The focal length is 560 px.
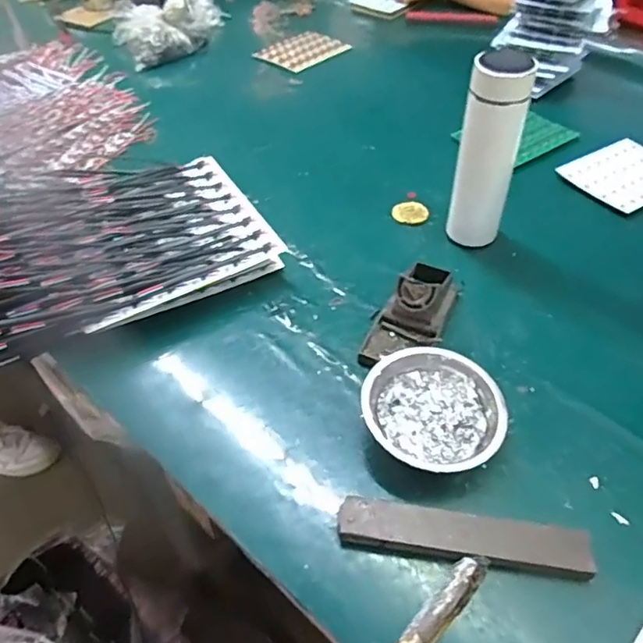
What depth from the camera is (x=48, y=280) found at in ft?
1.910

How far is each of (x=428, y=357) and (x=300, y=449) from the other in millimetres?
156

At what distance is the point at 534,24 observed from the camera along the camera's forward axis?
971mm

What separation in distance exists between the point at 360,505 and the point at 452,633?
0.114m

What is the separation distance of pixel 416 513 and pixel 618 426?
23.4 cm

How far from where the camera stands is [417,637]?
0.305m

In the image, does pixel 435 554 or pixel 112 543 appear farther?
pixel 112 543

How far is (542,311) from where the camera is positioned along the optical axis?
0.659 meters

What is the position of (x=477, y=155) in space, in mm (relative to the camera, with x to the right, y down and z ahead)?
(177, -188, 641)

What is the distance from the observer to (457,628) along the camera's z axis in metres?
0.415

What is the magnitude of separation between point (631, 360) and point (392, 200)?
14.75 inches

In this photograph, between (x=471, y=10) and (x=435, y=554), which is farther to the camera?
(x=471, y=10)

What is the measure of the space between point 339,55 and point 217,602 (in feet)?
3.594

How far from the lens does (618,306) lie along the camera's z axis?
66.6 centimetres

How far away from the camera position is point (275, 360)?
23.63 inches

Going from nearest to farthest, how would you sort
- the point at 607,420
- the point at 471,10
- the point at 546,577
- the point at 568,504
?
the point at 546,577 → the point at 568,504 → the point at 607,420 → the point at 471,10

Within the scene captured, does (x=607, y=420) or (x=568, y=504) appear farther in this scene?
(x=607, y=420)

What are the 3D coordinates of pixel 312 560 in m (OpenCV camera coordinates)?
(-0.007, 0.192, 0.453)

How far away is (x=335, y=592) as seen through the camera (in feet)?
1.430

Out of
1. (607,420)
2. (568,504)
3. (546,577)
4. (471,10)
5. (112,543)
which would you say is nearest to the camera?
(546,577)

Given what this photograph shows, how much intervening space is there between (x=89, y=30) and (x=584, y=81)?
1.020 meters

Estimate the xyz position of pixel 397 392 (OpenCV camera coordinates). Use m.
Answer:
(0.075, 0.070, 0.556)

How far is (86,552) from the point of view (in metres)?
1.006
